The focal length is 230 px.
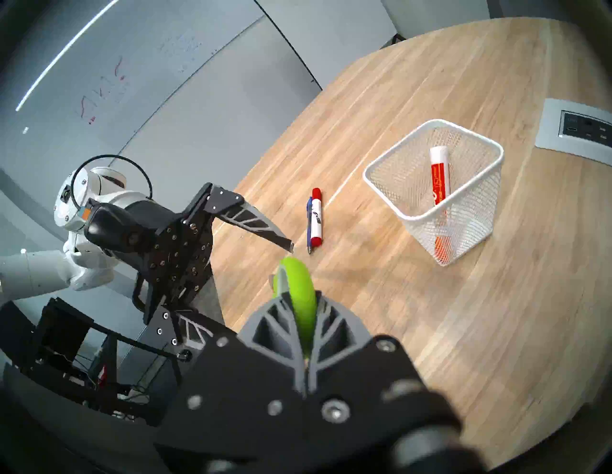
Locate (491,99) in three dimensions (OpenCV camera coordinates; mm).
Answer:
(313, -218, 322)

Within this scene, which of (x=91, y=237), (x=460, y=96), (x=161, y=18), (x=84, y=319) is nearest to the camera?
(x=91, y=237)

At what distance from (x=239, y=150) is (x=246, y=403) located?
6.914 feet

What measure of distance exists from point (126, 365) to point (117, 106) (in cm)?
213.9

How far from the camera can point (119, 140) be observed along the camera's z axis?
1477 mm

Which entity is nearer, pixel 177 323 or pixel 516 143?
pixel 177 323

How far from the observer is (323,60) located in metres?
1.830

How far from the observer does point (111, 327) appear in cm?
171.6

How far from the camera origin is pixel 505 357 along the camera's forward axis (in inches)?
6.24

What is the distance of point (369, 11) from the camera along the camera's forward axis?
1.854 meters

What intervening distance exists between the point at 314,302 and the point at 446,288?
18.9cm

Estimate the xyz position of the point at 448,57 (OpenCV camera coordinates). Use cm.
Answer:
(35.3, -42.3, 47.7)

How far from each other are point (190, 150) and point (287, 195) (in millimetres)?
1582

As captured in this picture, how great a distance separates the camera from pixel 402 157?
0.233 metres

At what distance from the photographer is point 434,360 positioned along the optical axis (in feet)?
0.638

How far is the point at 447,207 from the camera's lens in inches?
6.42

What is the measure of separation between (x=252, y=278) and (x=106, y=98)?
184.8 cm

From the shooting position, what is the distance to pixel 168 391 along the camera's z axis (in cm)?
128.9

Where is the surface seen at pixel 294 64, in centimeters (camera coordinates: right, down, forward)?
(-7.8, -148.0, 193.9)

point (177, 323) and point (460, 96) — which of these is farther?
point (460, 96)

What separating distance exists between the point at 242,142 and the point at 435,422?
2.136m

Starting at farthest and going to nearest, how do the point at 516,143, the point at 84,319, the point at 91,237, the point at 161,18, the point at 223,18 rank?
the point at 223,18 > the point at 161,18 > the point at 84,319 > the point at 516,143 > the point at 91,237

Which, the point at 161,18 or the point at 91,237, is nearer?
the point at 91,237
